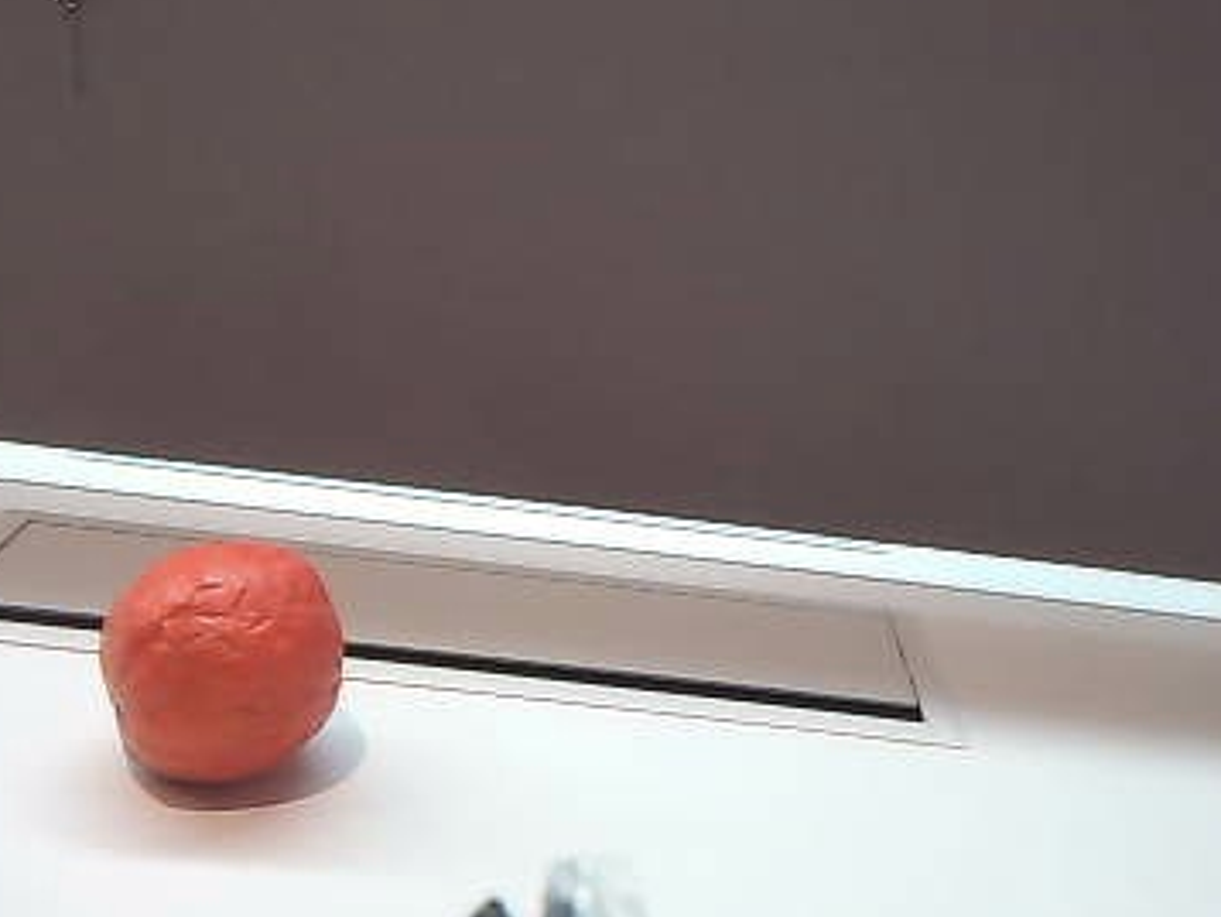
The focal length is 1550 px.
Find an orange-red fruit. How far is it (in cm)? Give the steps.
Position in the image: (224, 644)
Edges: (187, 548), (262, 772)
Span in the image = √((262 − 187)² + (772 − 548)²) = 236 px
Actual span ≈ 7.2 cm
Distance = focal length × actual span / span in the image = 1550 × 7.2 / 236 = 47.3 cm
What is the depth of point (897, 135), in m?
0.650
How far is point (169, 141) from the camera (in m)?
0.646
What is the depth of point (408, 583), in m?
0.643
